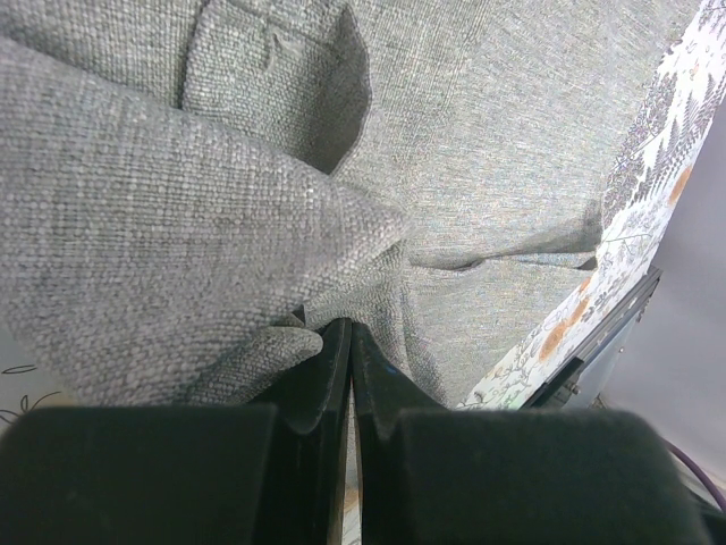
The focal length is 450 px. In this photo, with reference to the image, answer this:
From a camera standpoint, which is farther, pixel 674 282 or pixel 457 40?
pixel 674 282

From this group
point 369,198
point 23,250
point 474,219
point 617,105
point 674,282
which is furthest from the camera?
point 674,282

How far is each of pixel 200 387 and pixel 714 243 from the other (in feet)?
1.95

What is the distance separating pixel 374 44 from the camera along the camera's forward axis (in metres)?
0.11

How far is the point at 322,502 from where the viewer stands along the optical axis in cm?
6.2

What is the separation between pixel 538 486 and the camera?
30 mm

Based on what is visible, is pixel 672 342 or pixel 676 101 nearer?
pixel 676 101

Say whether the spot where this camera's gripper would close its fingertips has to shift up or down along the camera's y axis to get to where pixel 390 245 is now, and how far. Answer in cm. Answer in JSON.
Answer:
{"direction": "up", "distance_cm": 2.7}

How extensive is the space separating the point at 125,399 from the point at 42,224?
0.110 feet

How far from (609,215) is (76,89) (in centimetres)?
33.2

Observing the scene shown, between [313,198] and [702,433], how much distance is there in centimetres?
74.7

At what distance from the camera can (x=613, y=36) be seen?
0.642 feet

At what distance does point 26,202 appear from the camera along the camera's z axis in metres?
0.07

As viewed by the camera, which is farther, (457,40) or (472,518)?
(457,40)

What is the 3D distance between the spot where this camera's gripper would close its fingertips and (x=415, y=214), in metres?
0.05

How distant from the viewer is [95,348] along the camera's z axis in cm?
7.9

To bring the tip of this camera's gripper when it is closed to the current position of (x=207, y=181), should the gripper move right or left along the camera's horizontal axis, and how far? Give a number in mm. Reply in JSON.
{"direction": "left", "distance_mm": 28}

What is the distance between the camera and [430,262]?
0.18 metres

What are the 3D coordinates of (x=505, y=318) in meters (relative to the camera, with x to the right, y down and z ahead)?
(0.083, 0.023, 0.243)

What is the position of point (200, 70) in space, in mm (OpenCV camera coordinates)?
(-31, -41, 89)

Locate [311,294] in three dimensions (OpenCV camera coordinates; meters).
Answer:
(-0.010, 0.004, 0.101)

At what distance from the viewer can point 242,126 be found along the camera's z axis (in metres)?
0.10

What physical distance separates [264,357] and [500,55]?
12.8 cm

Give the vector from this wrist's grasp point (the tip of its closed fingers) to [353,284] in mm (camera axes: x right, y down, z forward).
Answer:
(1, -16, -20)

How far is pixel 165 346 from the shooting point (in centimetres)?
8.3

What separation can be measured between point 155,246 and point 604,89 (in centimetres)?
22.1

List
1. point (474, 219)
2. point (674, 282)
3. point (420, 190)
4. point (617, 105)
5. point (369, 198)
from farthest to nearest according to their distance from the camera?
point (674, 282)
point (617, 105)
point (474, 219)
point (420, 190)
point (369, 198)
